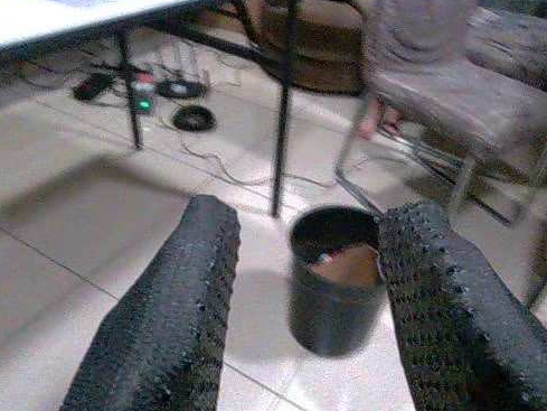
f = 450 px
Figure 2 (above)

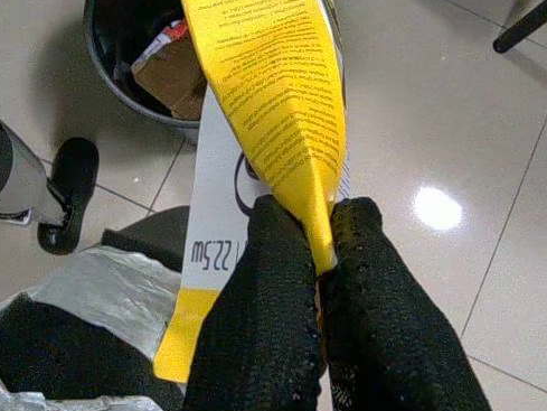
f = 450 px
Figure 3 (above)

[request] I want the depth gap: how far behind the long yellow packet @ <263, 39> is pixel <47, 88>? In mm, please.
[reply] 592 millimetres
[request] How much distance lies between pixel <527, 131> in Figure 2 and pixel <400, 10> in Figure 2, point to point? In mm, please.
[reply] 461 millimetres
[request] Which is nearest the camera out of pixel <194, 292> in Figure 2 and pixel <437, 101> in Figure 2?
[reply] pixel <194, 292> in Figure 2
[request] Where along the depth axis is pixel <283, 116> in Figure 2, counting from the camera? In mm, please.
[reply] 1146 millimetres
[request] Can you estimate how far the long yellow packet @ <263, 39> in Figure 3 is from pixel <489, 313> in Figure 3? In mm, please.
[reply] 753 millimetres
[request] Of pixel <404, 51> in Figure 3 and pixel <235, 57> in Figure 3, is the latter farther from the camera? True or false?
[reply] false
